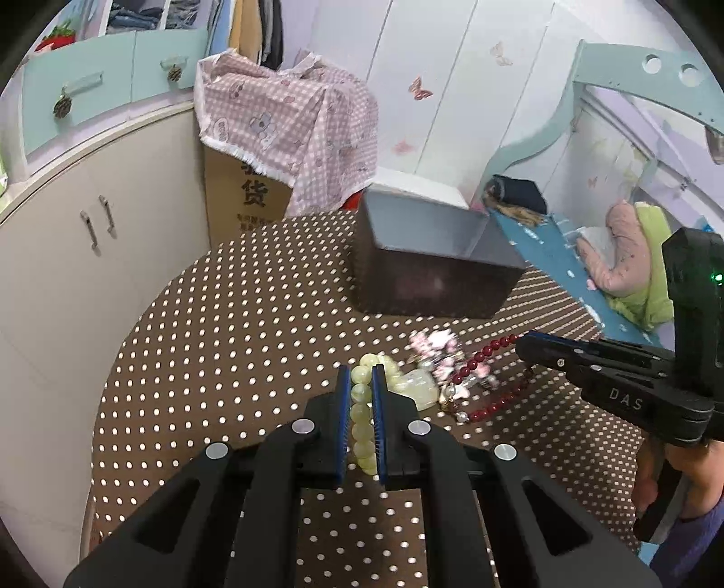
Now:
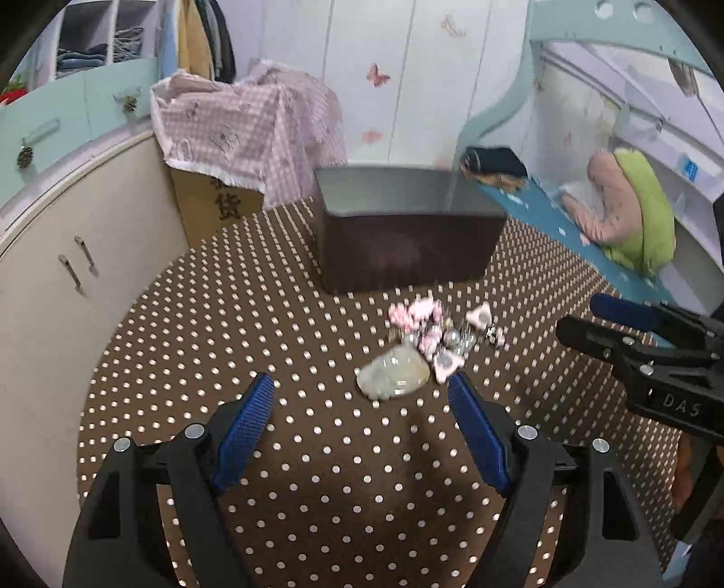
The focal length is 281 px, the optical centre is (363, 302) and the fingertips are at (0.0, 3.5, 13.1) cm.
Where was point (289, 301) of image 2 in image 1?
[324, 312]
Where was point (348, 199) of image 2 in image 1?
[392, 232]
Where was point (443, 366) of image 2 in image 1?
[449, 393]
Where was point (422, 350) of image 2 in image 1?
[435, 376]
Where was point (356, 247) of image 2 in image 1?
[392, 276]
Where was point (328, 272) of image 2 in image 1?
[364, 294]
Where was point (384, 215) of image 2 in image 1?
[422, 254]
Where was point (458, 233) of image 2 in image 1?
[484, 279]
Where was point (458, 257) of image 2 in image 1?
[475, 297]
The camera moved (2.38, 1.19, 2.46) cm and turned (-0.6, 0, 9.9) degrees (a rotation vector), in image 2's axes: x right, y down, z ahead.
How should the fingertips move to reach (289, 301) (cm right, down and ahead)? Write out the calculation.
Match in image 1: (324, 312)
Lens distortion: small
With the camera's turn undone = (324, 312) rotated by (0.6, 0, -9.9) degrees = (326, 316)
Shift in x = 326 - 289 = 37 px
Pixels from centre = 326 - 363 = -37 px
Depth = (focal length · move right - pixels from centre · move ahead) / shift = (281 · 2.38 - (-37) · 2.46) / 37 = (668.78 - (-91.02)) / 37 = 759.8 / 37 = 20.5 cm
Right of the camera = (x - centre x) · depth / focal length = (289 - 363) · 20.5 / 281 = -5.4 cm
Down from the camera = (y - centre y) · depth / focal length = (301 - 302) · 20.5 / 281 = -0.1 cm
From the fingertips = (right, down, depth) - fingertips = (-5.4, -0.1, 20.5) - (0.0, 3.5, 13.1) = (-5.4, -3.6, 7.4) cm
Between the fingers? no
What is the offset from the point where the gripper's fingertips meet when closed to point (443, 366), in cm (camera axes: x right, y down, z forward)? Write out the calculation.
Match in image 1: (449, 393)
Lens distortion: too large to triangulate
Depth by eye ≈ 16.5 cm
Right of the camera ≈ 4.9 cm
Down from the camera ≈ 3.9 cm
From the fingertips = (right, down, depth) - fingertips = (4.9, 3.9, 16.5) - (0.0, 3.5, 13.1) = (4.9, 0.4, 3.4) cm
Between the fingers? no
